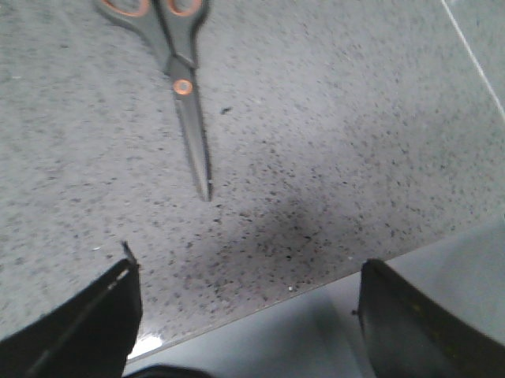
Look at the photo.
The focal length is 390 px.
- TCP delta to the scissors at column 167, row 27: 2.4 inches left, 3.0 inches up, 7.9 inches forward
